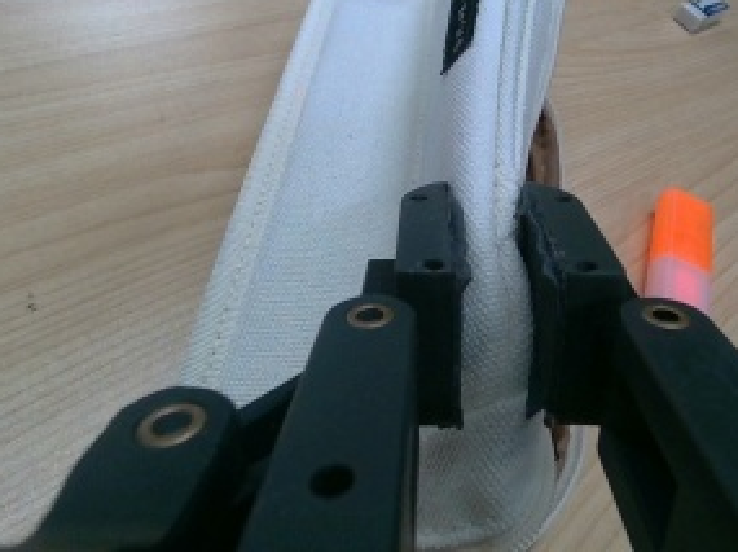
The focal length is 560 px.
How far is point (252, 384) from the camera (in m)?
0.158
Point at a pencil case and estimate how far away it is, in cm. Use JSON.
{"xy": [410, 97], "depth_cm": 21.6}
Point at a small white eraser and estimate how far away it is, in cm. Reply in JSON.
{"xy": [700, 11], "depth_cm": 36.5}
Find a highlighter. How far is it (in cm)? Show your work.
Location: (682, 247)
Edges: (651, 247), (710, 251)
Apparent span = sqrt((710 - 651)**2 + (251 - 247)**2) = 59 px
Actual span ~ 2.5 cm
Depth = focal length * actual span / apparent span = 560 * 2.5 / 59 = 23.7 cm
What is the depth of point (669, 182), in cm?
27.2
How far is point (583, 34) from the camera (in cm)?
32.5
